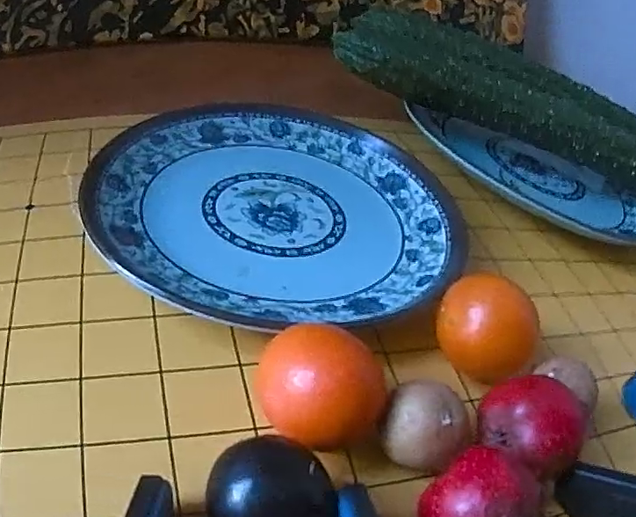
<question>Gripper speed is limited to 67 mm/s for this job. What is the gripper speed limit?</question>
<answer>67 mm/s</answer>
<question>I'd like the distance from the camera to the dark plum at (271, 506). [centimeters]</question>
<answer>9.9 centimeters, roughly.</answer>
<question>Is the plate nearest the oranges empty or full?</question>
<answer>Empty</answer>
<question>How much is the distance from the empty plate at (130, 251) to the spot at pixel (40, 407)? [centimeters]</question>
<answer>Estimated: 6.2 centimeters.</answer>
<question>Can you tell how far the spot at pixel (204, 466) is from the camera? [centimeters]</question>
<answer>Its depth is about 12.7 centimeters.</answer>
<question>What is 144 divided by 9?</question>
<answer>16</answer>
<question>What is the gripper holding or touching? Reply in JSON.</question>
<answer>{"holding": null, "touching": "unclear"}</answer>
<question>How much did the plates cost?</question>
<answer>Can't tell from the photo</answer>
<question>In this picture, how far from the camera is the empty plate at (130, 251)? [centimeters]</question>
<answer>Depth: 17.1 centimeters.</answer>
